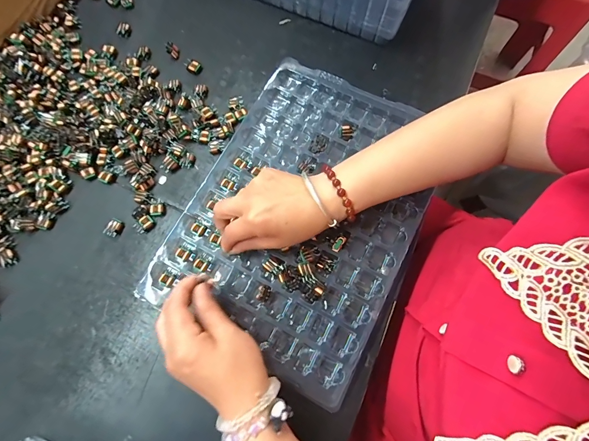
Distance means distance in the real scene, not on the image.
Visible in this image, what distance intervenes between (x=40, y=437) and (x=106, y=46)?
0.464 metres

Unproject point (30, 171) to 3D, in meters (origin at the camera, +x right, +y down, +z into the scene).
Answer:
(-0.314, -0.059, 0.360)

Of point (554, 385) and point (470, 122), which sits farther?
point (470, 122)

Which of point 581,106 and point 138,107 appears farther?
point 138,107

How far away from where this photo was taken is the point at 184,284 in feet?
0.873

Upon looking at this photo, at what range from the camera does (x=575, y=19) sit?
76.3 cm

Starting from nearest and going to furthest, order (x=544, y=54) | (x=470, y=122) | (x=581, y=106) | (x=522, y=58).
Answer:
1. (x=581, y=106)
2. (x=470, y=122)
3. (x=544, y=54)
4. (x=522, y=58)

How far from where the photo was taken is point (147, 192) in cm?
35.8

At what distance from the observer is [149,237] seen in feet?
1.135

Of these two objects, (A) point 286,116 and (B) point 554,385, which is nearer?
(B) point 554,385

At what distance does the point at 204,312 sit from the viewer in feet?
0.856

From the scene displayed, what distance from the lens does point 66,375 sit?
0.312m

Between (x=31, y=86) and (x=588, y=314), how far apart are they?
1.896ft

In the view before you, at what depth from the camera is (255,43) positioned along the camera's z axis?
1.359ft

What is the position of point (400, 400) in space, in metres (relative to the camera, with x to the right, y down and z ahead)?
(0.117, 0.199, 0.331)

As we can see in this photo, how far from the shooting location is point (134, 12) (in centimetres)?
43.2

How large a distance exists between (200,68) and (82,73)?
0.508 feet

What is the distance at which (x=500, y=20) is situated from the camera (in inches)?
45.73

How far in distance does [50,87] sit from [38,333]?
0.300m

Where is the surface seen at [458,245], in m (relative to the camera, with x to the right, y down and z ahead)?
(0.197, 0.030, 0.360)

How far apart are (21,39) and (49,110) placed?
107 mm

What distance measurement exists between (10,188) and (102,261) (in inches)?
5.51

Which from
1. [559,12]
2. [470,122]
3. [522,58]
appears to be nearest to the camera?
[470,122]
